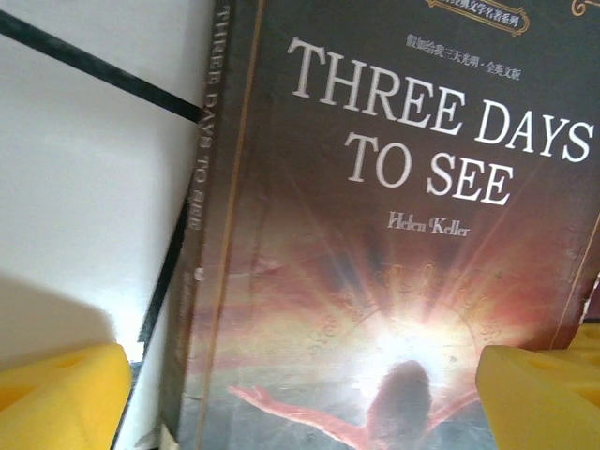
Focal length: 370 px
Input: how much sideways and how much vertical for the gripper to target the Helen Keller book
Output: Translate 27 mm to the right and 33 mm up.
Input: Project the fingertip-to-Helen Keller book vector onto the approach axis: how long is it?
Output: Roughly 32 mm ahead of the tips.
